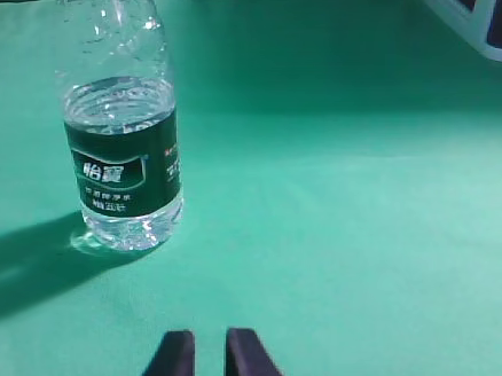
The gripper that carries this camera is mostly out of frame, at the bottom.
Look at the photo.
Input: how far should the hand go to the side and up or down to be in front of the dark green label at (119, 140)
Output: Depth aside, aligning with the dark green label at (119, 140) needs a move of 44 mm to the left and 12 mm up.
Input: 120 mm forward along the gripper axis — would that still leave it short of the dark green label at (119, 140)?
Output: Yes
